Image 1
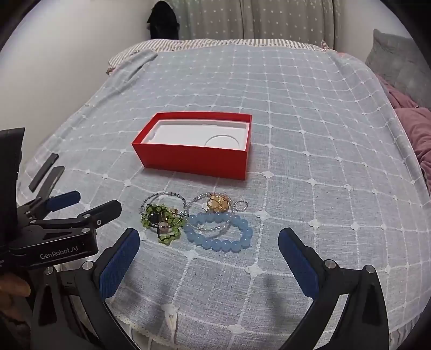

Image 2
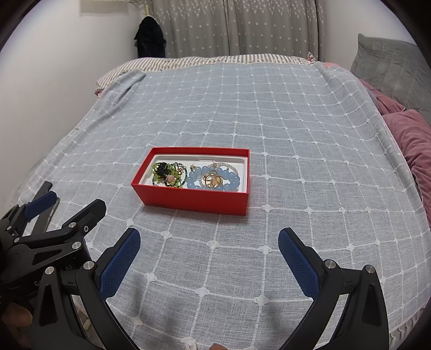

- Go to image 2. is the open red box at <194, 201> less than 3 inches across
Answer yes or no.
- no
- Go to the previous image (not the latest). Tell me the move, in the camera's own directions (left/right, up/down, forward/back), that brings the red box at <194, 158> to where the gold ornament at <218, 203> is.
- 1.3 inches right / 2.4 inches down / 0.7 inches back
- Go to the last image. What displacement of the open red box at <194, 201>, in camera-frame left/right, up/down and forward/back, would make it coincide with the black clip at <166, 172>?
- 2.0 inches left / 1.7 inches up / 1.2 inches forward
